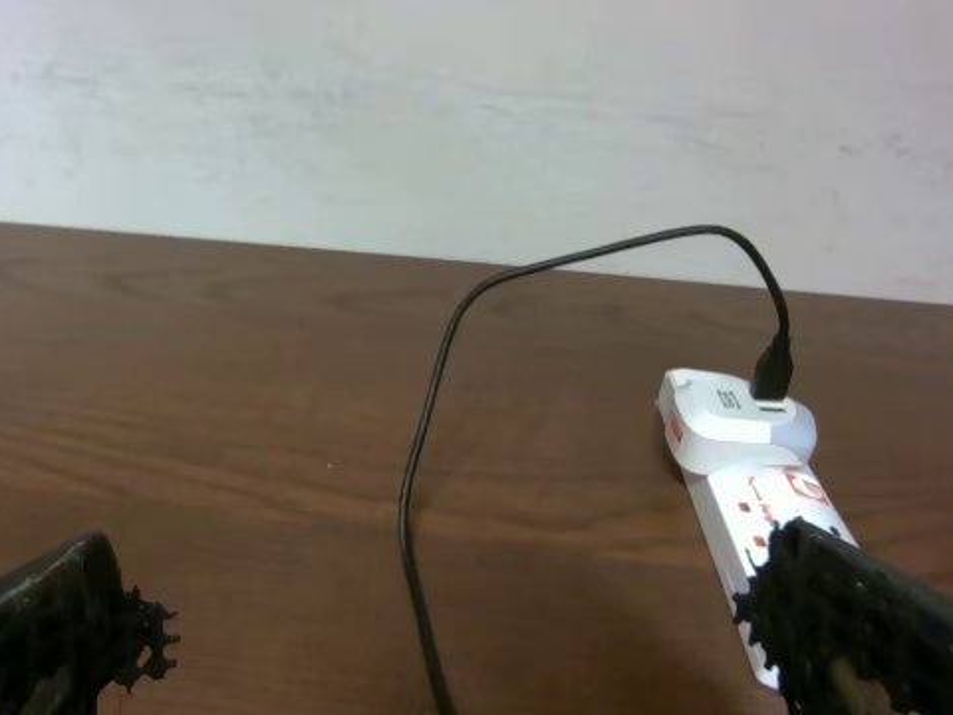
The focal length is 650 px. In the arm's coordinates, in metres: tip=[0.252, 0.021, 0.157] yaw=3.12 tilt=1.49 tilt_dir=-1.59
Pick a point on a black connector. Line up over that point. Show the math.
Black connector: pixel (771, 380)
Where the gripper would land: below the picture
Gap right in the picture ≈ 0.176 m
Gap up in the picture ≈ 0.220 m
Picture right, in the arm's axes = (cos(yaw), sin(yaw)) = (cos(3.12), sin(3.12)) = (-1.000, 0.022)
Picture up, in the arm's axes = (-sin(yaw), cos(yaw)) = (-0.022, -1.000)
Move = gap right × picture right + gap up × picture up = 0.176 × (-1.000, 0.022) + 0.220 × (-0.022, -1.000) = (-0.181, -0.216) m
New position = tip + move = (0.252, 0.021) + (-0.181, -0.216) = (0.071, -0.195) m
Distance to move = √((-0.181)² + (-0.216)²) = 0.282 m
Lined up before moving (within 0.02 m)? 0.282 ≥ 0.02, so no
